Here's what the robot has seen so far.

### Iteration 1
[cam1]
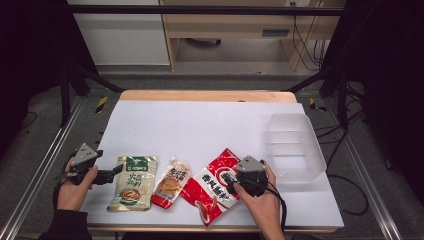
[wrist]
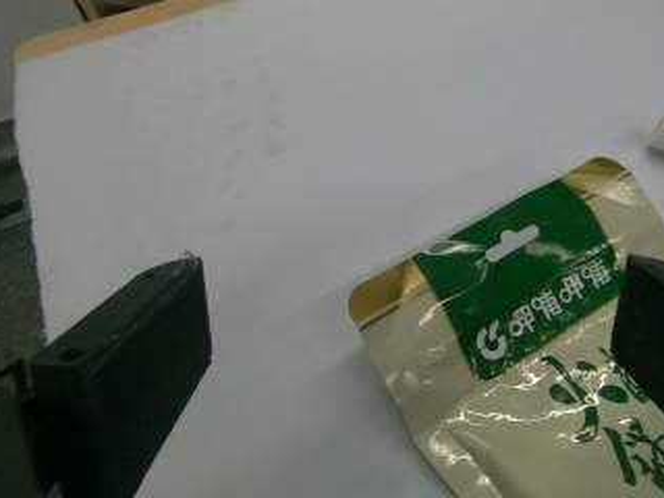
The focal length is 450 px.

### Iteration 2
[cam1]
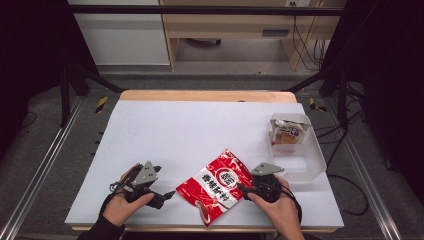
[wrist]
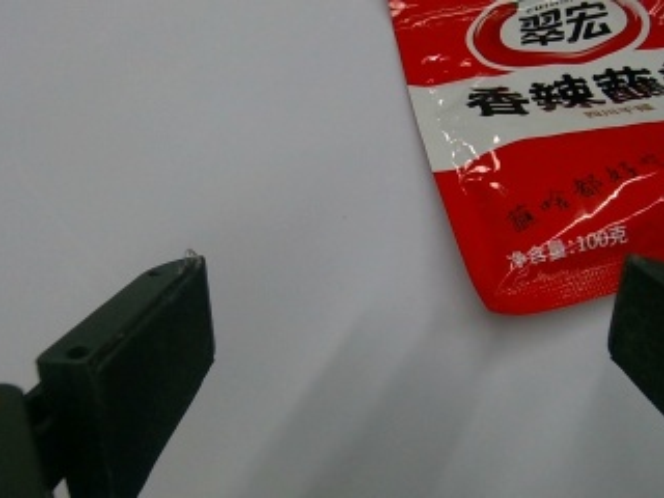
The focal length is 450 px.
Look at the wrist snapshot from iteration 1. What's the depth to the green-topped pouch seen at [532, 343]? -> About 15.6 centimeters
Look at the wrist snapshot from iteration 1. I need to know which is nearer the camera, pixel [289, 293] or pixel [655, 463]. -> Pixel [655, 463]
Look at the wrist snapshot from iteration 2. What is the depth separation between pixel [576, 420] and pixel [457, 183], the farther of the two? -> About 4.4 centimeters
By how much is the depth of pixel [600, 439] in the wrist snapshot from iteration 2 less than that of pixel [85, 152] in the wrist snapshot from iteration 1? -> 13.5 centimeters
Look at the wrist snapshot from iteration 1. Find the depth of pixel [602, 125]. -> About 22.8 centimeters
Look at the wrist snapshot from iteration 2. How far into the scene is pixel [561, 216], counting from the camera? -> About 14.3 centimeters
